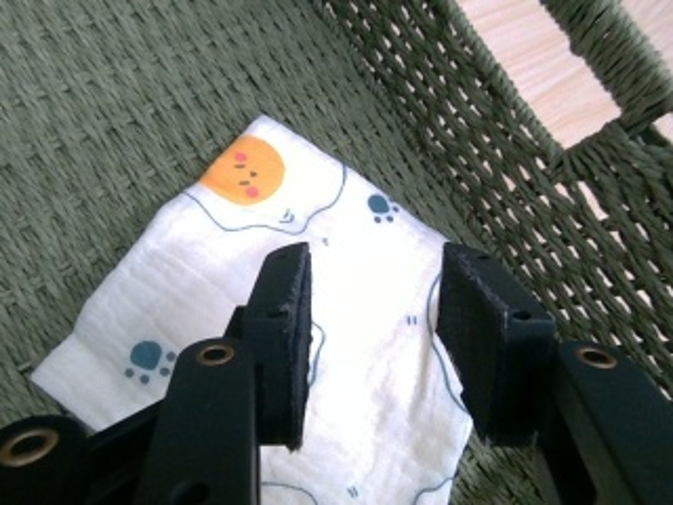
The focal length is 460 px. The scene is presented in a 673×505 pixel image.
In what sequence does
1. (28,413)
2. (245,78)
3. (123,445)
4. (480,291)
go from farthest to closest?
(245,78)
(28,413)
(480,291)
(123,445)

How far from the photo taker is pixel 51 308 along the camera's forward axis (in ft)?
0.56

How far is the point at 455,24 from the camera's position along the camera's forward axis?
189 mm

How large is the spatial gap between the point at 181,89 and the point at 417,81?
11.2 centimetres

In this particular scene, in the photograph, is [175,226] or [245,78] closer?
[175,226]

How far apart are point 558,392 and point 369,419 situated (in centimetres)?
11.7

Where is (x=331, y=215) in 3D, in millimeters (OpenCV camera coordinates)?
(-2, -16, 201)

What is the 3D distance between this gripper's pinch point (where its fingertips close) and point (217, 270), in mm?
85

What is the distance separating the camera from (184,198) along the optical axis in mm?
181

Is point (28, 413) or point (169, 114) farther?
point (169, 114)

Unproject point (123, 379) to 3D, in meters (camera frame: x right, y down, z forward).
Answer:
(-0.076, 0.046, 0.163)

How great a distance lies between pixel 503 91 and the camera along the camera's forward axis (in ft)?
0.61

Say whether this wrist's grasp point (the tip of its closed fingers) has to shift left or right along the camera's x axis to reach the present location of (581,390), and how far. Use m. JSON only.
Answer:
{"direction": "right", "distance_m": 0.024}

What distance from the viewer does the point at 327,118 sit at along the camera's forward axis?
231 mm

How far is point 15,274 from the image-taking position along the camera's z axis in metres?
0.17

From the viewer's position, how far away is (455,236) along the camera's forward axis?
9.28 inches

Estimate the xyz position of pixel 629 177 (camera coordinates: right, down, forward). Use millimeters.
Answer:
(104, -26, 161)

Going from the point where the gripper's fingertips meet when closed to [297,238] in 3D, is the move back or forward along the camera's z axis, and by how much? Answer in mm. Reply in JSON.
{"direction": "forward", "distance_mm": 80}

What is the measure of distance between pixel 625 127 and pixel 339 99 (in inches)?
5.21

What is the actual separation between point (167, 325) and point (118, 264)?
29mm

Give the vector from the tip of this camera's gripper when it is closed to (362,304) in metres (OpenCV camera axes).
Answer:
(0.001, 0.014, 0.078)

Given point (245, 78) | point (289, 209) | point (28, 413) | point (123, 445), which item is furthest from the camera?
point (245, 78)

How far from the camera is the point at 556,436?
71mm

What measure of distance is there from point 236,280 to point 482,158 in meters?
0.13

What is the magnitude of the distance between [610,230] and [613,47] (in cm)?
7.0

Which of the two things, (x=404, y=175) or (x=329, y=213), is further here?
(x=404, y=175)

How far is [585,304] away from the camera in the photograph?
0.21 metres
